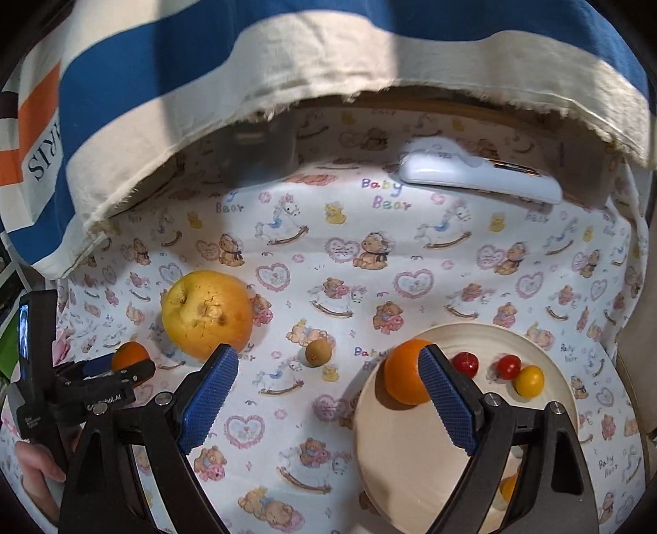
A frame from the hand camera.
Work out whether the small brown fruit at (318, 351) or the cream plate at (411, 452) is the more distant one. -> the small brown fruit
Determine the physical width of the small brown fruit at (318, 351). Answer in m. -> 0.026 m
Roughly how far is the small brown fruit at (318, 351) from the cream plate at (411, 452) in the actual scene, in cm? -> 11.6 cm
